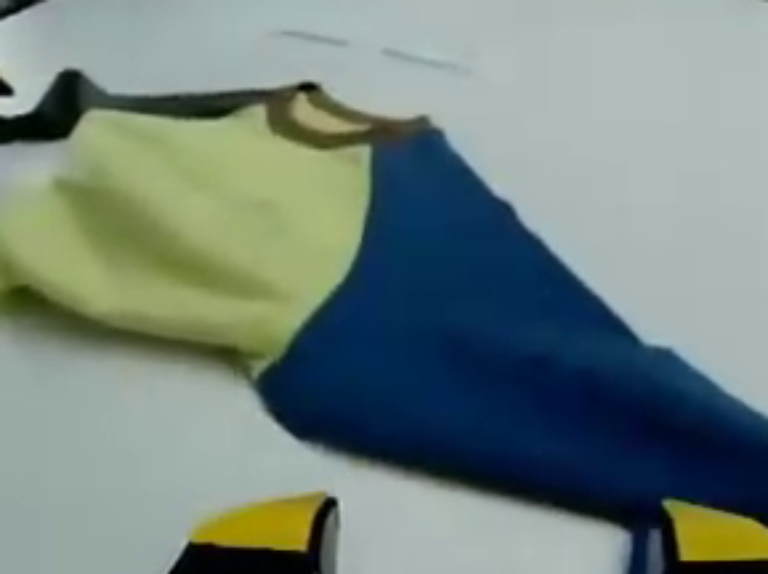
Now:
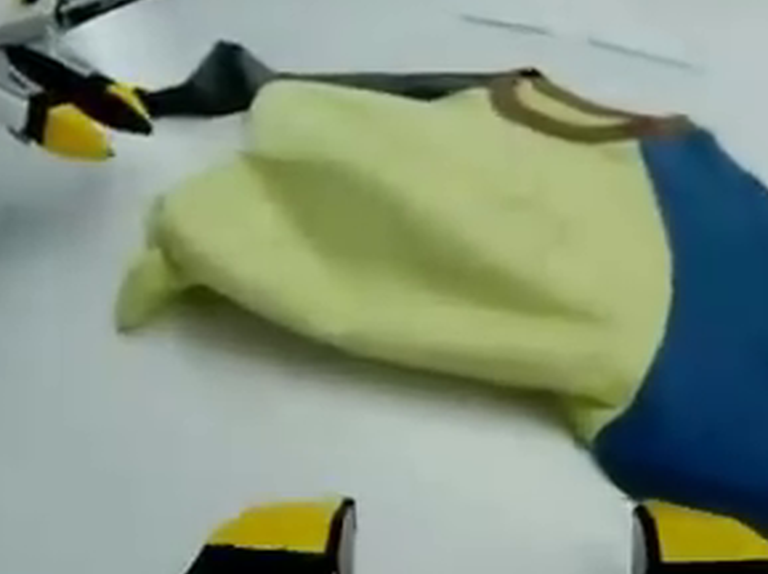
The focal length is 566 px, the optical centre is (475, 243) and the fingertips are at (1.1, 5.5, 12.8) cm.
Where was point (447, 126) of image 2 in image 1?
[219, 142]
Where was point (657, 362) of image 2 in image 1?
[311, 325]
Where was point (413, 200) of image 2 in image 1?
[168, 210]
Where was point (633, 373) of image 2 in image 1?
[284, 332]
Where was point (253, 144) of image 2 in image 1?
[63, 171]
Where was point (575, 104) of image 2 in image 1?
[336, 113]
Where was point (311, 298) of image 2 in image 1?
[91, 290]
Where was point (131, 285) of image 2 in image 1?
out of view
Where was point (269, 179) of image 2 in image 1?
[70, 200]
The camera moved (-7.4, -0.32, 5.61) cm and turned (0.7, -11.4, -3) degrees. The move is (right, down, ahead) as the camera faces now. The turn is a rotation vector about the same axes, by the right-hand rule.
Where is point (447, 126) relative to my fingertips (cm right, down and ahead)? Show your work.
Match in image 1: (219, 142)
Lens distortion: too large to triangulate
Depth by eye ≈ 29.4 cm
Right of the camera = (x − centre x) × depth / focal length = (447 − 475) × 29.4 / 566 = -1.5 cm
Down from the camera = (y − centre y) × depth / focal length = (126 − 243) × 29.4 / 566 = -6.1 cm
Offset = (right, down, depth) − fingertips = (-1.5, -6.1, 29.4) − (1.1, 5.5, 12.8) = (-2.6, -11.6, 16.6) cm
Between the fingers? no
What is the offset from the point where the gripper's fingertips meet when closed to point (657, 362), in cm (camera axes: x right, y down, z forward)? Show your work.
Match in image 1: (311, 325)
Lens distortion: small
Corrected for the turn = (311, 325) rotated by (-0.7, 11.4, 3) degrees = (424, 323)
Disparity in x = 424 − 657 = -233 px
Pixels from centre = 424 − 475 = -51 px
Depth = (focal length × move right − pixels from centre × move ahead) / disparity = (566 × (-7.4) − (-51) × 5.61) / (-233) = (-4188.4 − (-286.11)) / (-233) = -3902.29 / (-233) = 16.7 cm
Right of the camera ≈ 5.7 cm
Down from the camera ≈ 3.7 cm
Offset = (right, down, depth) − fingertips = (5.7, 3.7, 16.7) − (1.1, 5.5, 12.8) = (4.6, -1.8, 3.9) cm
Between the fingers? no
